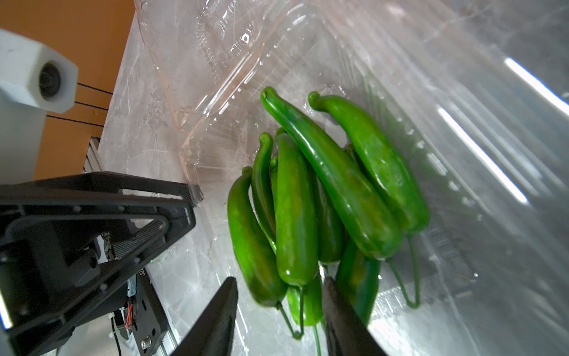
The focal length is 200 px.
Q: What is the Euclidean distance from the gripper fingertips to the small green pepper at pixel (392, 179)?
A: ~73mm.
